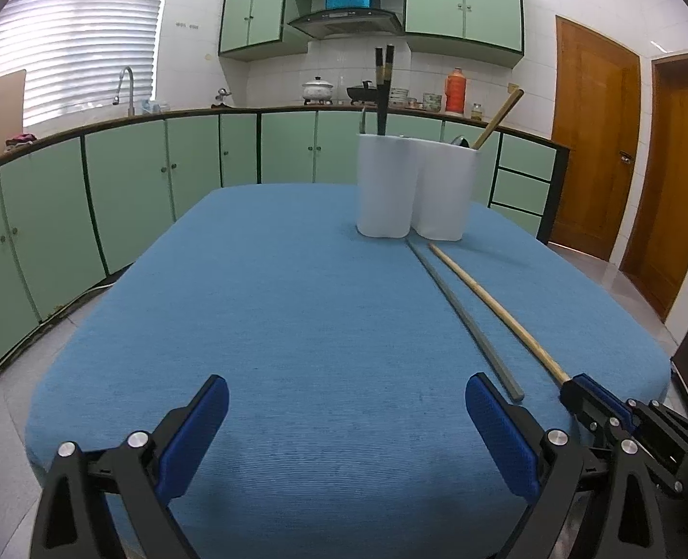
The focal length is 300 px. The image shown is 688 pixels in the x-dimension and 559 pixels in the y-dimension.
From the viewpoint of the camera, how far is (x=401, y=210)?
1.106 feet

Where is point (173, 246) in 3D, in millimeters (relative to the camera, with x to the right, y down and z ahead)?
(-197, -39, 301)

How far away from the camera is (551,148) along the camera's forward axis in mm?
1324

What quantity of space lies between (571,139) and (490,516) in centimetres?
258.1

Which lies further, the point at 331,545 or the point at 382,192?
the point at 382,192

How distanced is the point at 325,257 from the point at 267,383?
0.534ft

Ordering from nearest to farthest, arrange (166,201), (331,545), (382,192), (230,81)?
(331,545)
(382,192)
(166,201)
(230,81)

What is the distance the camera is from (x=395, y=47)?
1764mm

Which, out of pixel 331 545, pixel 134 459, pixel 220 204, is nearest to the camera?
pixel 134 459

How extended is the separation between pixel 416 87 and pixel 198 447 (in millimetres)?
2446

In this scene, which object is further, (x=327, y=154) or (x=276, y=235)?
(x=327, y=154)

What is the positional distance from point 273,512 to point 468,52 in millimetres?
2382

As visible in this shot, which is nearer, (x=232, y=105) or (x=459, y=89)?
(x=459, y=89)

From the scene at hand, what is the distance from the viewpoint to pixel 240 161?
1.86 metres

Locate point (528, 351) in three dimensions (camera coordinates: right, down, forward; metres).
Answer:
(0.136, 0.052, 0.183)

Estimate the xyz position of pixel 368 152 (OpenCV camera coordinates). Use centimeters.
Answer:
(2.6, -14.0, 30.4)

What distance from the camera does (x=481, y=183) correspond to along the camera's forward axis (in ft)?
5.27

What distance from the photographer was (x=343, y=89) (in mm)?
2065

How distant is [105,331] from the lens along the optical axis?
0.554 ft

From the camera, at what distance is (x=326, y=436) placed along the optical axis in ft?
0.41

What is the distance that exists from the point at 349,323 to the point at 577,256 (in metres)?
2.51

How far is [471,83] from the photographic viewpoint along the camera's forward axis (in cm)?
171.7

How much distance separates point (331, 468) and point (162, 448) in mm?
78
